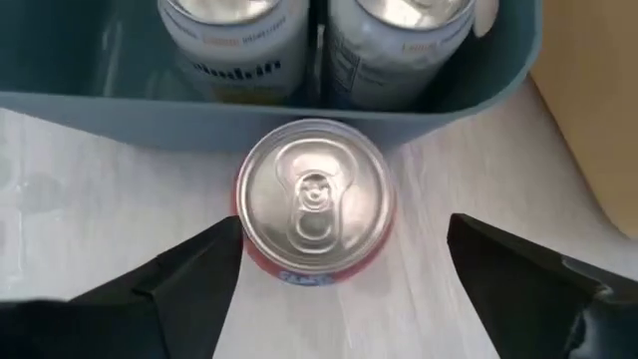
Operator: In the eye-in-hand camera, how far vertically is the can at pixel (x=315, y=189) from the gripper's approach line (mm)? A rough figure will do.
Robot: Up 10 millimeters
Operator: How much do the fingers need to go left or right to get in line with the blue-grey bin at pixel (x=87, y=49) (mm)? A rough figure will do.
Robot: Left 175 millimeters
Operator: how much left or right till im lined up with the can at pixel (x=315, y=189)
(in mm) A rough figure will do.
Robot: Left 12 millimeters
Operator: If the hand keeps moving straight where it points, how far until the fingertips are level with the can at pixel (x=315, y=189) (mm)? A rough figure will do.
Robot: 14 millimeters
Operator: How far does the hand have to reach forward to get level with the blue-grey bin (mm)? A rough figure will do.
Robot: 150 millimeters
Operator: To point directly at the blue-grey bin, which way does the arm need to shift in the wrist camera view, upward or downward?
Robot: Up
